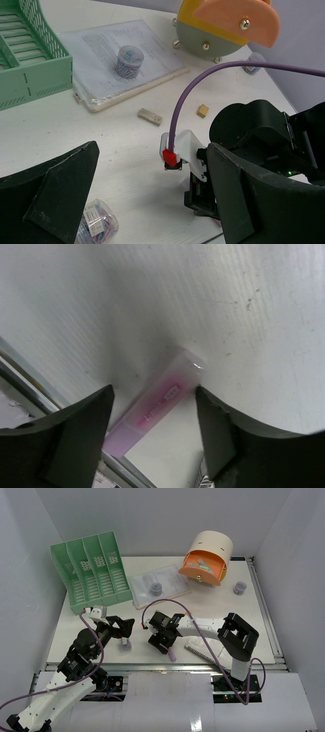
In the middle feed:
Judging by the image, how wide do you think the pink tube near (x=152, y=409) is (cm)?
Roughly 2.4cm
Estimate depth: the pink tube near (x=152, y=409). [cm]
Roughly 14.7cm
